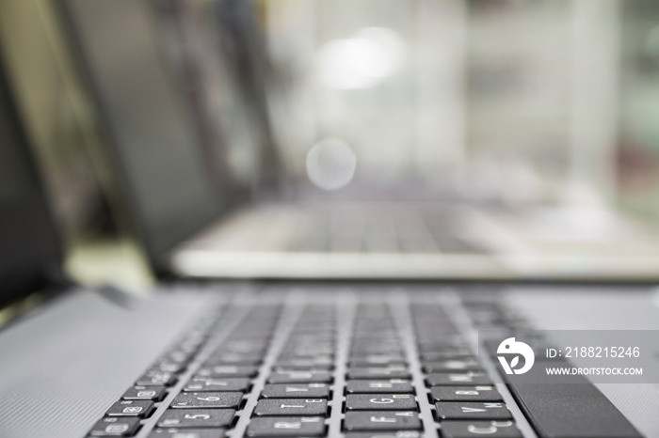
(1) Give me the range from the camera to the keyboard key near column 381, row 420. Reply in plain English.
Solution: That's 16.2 cm.
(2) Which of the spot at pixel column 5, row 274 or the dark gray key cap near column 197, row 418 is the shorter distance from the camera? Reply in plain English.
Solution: The dark gray key cap near column 197, row 418 is nearer.
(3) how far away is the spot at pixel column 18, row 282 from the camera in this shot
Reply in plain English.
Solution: Maybe 24.6 cm.
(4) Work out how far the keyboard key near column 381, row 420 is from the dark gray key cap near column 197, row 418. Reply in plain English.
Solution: Just about 3.8 cm.
